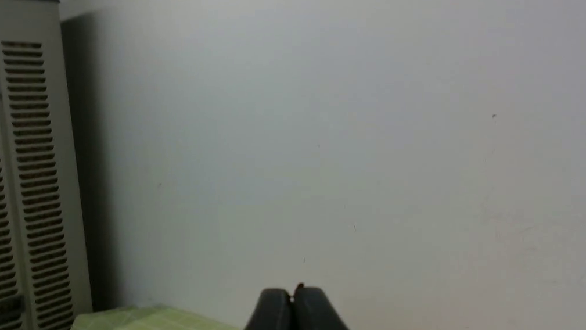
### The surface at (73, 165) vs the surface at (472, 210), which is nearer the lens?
surface at (472, 210)

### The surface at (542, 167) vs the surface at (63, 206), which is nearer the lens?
surface at (542, 167)

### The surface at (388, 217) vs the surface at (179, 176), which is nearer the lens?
surface at (388, 217)

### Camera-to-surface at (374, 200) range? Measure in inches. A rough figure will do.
30

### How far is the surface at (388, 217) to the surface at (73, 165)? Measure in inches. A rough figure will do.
30

